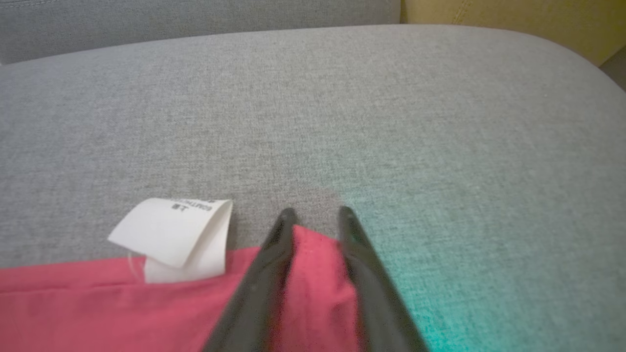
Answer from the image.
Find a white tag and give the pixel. (170, 230)
